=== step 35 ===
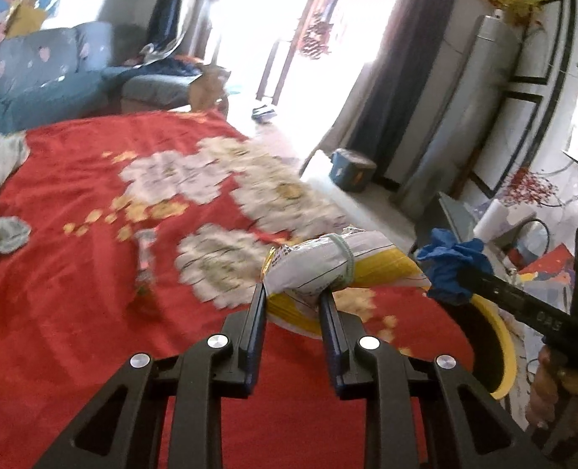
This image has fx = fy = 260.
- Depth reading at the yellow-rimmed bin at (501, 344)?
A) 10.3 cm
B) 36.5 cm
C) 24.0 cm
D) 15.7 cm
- B
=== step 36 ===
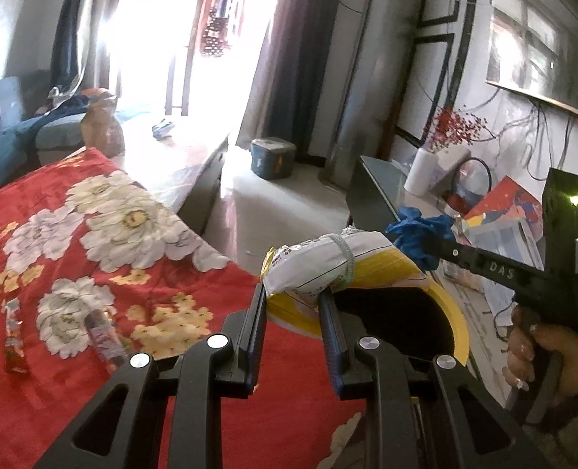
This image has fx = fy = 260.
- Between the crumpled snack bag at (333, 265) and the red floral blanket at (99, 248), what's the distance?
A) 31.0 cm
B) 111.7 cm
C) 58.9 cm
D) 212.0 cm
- A
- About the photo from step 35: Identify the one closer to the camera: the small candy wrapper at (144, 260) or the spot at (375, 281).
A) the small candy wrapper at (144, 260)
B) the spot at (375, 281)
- B
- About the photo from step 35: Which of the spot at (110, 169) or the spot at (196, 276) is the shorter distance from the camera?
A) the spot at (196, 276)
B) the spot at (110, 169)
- A
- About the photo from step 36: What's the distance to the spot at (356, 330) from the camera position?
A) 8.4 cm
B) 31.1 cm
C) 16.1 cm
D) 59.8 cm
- A
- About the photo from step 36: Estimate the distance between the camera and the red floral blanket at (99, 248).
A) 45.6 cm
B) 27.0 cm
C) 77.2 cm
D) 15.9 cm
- B
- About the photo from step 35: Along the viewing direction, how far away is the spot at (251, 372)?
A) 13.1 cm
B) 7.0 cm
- B
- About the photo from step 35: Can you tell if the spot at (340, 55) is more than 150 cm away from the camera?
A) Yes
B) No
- A
